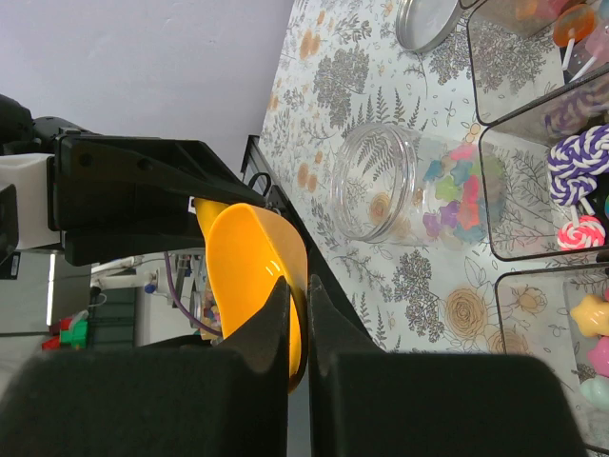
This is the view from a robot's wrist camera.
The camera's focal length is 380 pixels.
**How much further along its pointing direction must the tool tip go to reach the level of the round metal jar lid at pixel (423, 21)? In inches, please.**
12.0in

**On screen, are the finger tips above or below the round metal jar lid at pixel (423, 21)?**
below

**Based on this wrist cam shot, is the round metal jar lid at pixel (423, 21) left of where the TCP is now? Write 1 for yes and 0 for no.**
0

